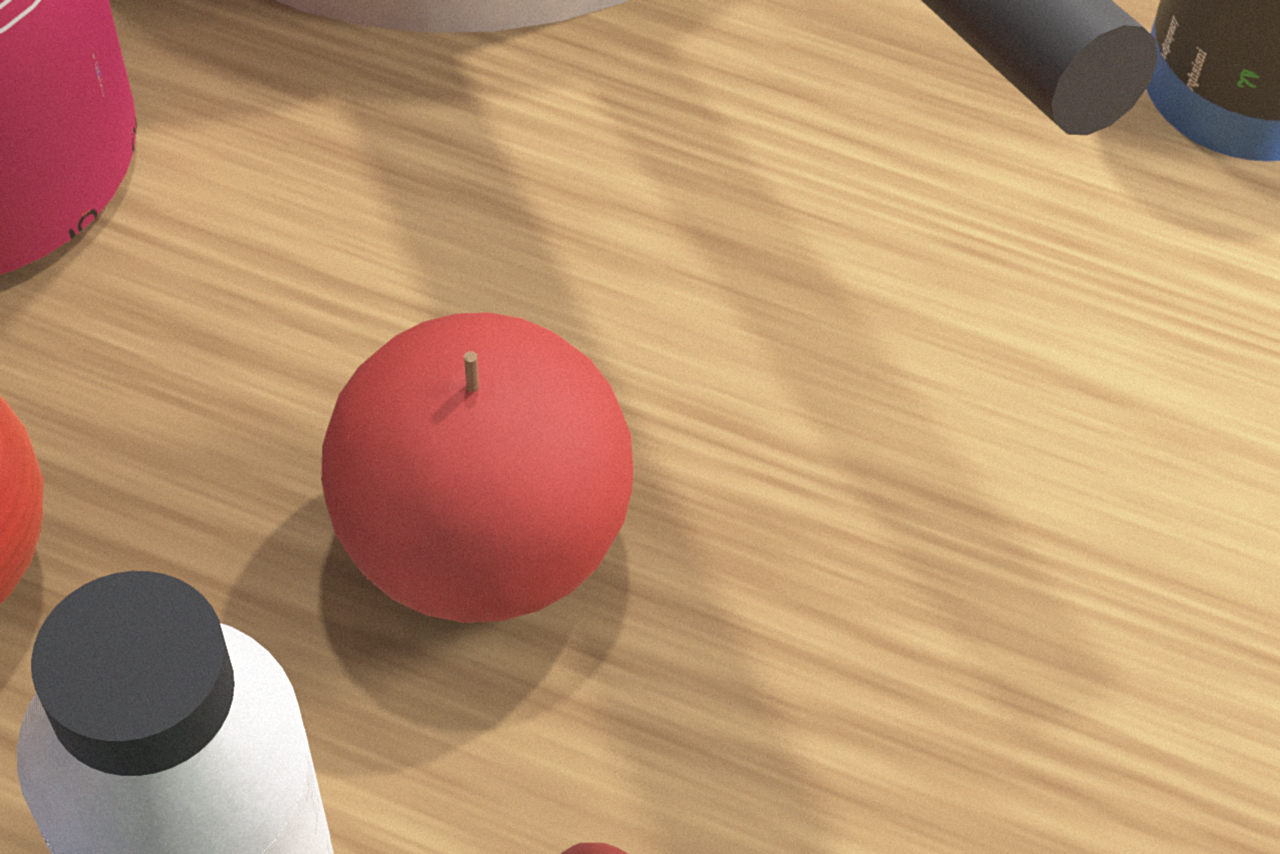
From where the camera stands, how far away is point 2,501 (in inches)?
16.90

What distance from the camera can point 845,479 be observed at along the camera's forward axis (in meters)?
0.486

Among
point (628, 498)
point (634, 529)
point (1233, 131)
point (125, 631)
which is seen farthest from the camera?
point (1233, 131)

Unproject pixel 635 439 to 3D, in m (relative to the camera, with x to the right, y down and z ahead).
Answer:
(-0.001, 0.003, 0.490)

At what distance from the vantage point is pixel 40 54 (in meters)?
0.465

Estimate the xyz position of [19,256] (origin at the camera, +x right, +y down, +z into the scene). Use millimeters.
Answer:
(-142, -39, 502)

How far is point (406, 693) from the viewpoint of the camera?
0.454m

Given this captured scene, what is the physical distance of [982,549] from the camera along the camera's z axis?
0.477 meters

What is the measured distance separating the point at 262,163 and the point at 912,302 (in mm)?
160

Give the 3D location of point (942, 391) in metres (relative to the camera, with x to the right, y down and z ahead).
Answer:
(0.069, -0.008, 0.500)

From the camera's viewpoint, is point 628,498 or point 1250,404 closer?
point 628,498

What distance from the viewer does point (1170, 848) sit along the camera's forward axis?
44.0cm

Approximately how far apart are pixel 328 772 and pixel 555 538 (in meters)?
0.069

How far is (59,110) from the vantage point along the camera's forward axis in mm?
480

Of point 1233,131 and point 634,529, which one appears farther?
point 1233,131

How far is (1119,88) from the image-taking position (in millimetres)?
374

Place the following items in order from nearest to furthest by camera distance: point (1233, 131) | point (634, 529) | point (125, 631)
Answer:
1. point (125, 631)
2. point (634, 529)
3. point (1233, 131)

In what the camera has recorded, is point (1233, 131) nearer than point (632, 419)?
No

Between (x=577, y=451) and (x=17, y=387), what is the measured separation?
0.145m

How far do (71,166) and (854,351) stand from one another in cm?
18.3

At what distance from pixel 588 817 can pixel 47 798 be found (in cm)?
12.1

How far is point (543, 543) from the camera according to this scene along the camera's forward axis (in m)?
0.426

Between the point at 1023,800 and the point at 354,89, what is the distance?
0.788ft
